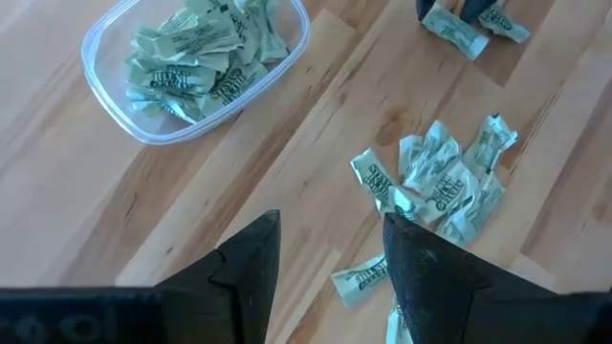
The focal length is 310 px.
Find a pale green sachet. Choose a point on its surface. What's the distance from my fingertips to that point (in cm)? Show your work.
Where the fingertips would meet: pixel (337, 229), depth ~ 11.0 cm
Pale green sachet: pixel (443, 23), depth ~ 27.8 cm
Ahead = object depth - fingertip depth = 27.8 - 11.0 = 16.8 cm
Right of the fingertips ~ 11.2 cm
Down from the fingertips ~ -15.6 cm
Total distance = sqrt(ahead**2 + right**2 + down**2) = sqrt(16.8**2 + 11.2**2 + (-15.6)**2) = 25.5 cm
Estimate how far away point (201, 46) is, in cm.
21.4
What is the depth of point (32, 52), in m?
0.23
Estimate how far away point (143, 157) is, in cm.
23.6
